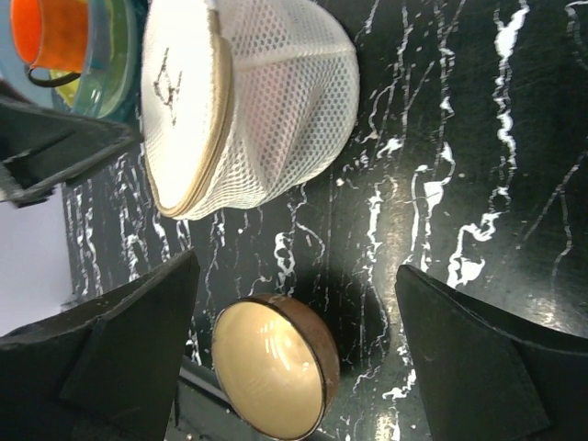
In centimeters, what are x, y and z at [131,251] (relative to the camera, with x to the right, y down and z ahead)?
(-25.3, 4.1, 54.5)

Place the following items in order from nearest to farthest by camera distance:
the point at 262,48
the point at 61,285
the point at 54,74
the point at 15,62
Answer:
the point at 262,48, the point at 54,74, the point at 15,62, the point at 61,285

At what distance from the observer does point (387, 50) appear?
10.70 inches

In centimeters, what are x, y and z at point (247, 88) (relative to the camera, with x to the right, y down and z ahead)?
(-3.2, -8.7, 23.0)

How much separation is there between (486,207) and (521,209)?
2.1 cm

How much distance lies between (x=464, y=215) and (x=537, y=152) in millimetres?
60

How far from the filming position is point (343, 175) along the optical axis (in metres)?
0.31

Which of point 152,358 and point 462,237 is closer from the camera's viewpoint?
point 152,358

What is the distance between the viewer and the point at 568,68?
8.27 inches

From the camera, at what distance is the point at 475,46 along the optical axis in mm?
236

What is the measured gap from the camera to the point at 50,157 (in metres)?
0.24

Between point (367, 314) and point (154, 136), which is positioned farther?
point (367, 314)

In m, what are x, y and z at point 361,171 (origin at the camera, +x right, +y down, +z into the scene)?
(0.053, -0.044, 0.299)

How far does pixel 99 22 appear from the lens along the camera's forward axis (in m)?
0.36

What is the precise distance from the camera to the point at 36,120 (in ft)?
0.77

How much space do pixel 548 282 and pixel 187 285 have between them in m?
0.23

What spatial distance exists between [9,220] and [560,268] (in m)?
0.83

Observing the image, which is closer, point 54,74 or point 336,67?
point 336,67

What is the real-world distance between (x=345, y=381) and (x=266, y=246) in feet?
0.50

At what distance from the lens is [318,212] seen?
0.33m

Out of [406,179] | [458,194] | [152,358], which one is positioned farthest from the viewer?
[406,179]

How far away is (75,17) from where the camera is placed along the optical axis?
405 millimetres

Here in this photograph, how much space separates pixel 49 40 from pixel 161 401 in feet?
1.46
